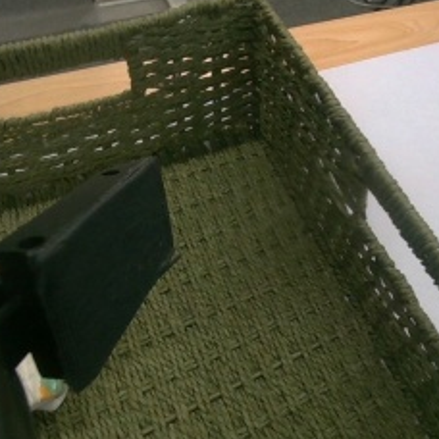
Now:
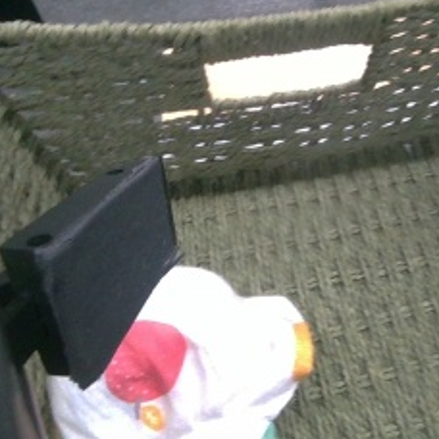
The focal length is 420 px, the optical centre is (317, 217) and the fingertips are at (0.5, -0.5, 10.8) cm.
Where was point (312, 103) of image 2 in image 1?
[94, 113]
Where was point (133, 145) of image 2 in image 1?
out of view
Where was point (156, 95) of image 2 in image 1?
out of view
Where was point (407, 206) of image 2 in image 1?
[204, 189]
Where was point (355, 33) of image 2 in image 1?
[101, 51]
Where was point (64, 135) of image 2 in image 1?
out of view
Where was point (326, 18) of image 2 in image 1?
[68, 40]
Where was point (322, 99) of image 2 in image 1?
[101, 109]
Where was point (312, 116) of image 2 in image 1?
[95, 124]
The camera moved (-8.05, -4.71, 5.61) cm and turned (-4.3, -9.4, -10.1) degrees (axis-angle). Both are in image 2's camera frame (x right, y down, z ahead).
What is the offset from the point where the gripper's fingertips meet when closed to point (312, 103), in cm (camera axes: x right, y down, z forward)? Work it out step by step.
Match in image 1: (94, 113)
Lens distortion: small
Without the rotation = (94, 113) rotated by (4.3, 9.4, 10.1) degrees = (194, 57)
Shift in x = 194 - 312 = -118 px
Pixels from centre = 194 - 317 = -123 px
Depth = (focal length · move right - pixels from centre · move ahead) / shift = (420 · (-8.05) - (-123) · 5.61) / (-118) = (-3381 - (-690.03)) / (-118) = -2690.97 / (-118) = 22.8 cm
Right of the camera = (x - centre x) · depth / focal length = (312 - 317) · 22.8 / 420 = -0.3 cm
Down from the camera = (y - centre y) · depth / focal length = (103 - 217) · 22.8 / 420 = -6.2 cm
From the fingertips = (right, down, depth) - fingertips = (-0.3, -6.2, 22.8) - (0.5, -0.5, 10.8) = (-0.8, -5.7, 12.0) cm
Is that point where the fingertips would close? no
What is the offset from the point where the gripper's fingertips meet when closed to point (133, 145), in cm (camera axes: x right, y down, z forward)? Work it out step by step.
Match in image 1: out of view, so can't triangulate
Depth ≈ 21.5 cm
Right of the camera = (x - centre x) · depth / focal length = (133 - 317) · 21.5 / 420 = -9.4 cm
Down from the camera = (y - centre y) · depth / focal length = (145 - 217) · 21.5 / 420 = -3.7 cm
From the fingertips = (right, down, depth) - fingertips = (-9.4, -3.7, 21.5) - (0.5, -0.5, 10.8) = (-9.9, -3.2, 10.7) cm
Is that point where the fingertips would close? no
